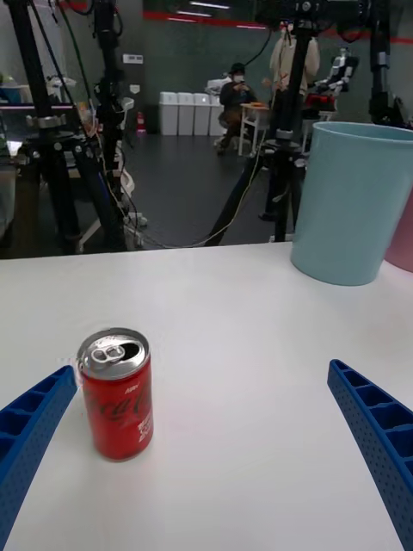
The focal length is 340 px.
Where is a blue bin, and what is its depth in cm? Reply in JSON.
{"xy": [353, 202], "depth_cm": 46.9}
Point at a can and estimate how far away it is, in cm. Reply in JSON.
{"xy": [116, 393], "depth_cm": 23.4}
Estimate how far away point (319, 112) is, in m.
4.734
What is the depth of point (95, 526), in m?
0.238
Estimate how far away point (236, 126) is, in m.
5.293
